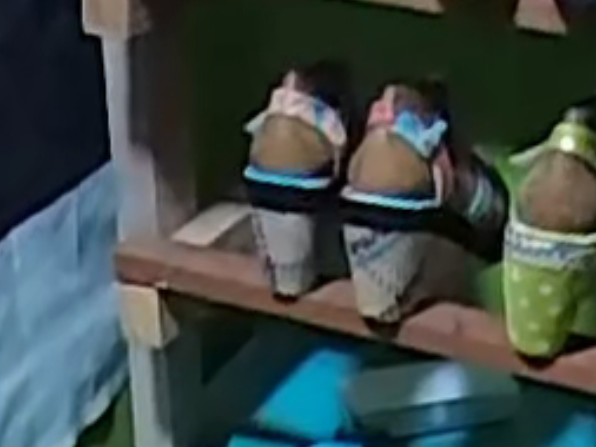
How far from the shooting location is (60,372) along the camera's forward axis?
129.3 cm

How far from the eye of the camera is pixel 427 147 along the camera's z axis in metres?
1.027

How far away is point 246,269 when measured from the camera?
111.3 cm

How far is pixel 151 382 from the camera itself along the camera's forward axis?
1323mm

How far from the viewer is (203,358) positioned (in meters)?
1.389

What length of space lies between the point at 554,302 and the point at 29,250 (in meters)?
0.426

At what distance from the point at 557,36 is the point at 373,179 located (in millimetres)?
152

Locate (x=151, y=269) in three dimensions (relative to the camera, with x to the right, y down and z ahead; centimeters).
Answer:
(-10.6, 3.3, 113.8)

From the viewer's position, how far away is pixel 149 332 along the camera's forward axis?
1163 millimetres

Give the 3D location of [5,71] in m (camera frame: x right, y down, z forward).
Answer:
(-0.204, -0.106, 1.087)

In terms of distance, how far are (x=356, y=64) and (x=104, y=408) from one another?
1.293ft

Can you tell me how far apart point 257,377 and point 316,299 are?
34.9cm

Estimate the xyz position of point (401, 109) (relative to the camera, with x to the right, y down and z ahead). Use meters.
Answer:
(0.068, -0.076, 1.040)

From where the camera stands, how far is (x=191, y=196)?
4.252 ft

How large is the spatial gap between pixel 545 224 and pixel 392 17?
6.49 inches

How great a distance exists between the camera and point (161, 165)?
124.5 cm

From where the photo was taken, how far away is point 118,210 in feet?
4.199
